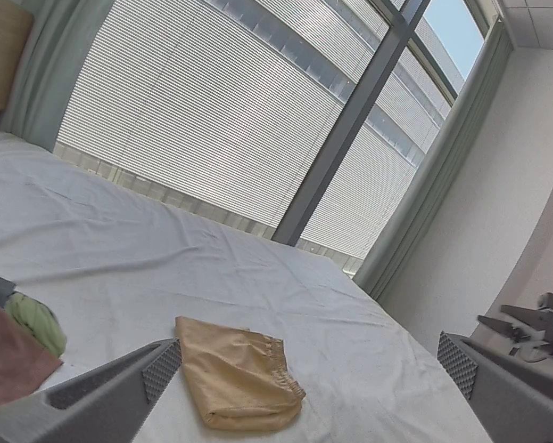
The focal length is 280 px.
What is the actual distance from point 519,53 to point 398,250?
2.26 metres

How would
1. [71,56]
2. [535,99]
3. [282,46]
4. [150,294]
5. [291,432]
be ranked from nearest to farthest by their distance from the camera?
[291,432]
[150,294]
[71,56]
[282,46]
[535,99]

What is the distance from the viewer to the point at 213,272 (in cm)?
91.7

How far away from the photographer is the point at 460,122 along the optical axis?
1.80 m

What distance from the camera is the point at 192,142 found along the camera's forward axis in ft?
4.32

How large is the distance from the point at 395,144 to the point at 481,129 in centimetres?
97.3

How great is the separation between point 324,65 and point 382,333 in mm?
1453

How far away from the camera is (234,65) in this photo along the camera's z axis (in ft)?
4.09

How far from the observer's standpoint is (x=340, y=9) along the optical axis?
1319 mm

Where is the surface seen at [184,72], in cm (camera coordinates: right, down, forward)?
(-44.3, -68.8, 116.8)

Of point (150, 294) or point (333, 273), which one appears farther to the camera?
point (333, 273)

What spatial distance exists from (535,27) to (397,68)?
1.61 m

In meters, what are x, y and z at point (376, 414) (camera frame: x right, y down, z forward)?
(0.243, 0.497, 0.595)

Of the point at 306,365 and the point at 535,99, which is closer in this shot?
the point at 306,365

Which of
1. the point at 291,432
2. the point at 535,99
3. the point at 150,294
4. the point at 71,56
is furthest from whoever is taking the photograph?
the point at 535,99

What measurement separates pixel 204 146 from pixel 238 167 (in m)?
0.22

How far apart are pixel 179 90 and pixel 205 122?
200mm

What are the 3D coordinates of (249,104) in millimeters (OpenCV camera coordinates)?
(-148, -606, 1361)

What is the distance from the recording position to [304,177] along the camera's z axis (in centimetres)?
171.0

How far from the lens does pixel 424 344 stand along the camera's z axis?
73.02 inches

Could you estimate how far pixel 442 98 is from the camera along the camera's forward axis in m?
1.82

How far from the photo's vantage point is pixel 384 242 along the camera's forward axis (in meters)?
1.96
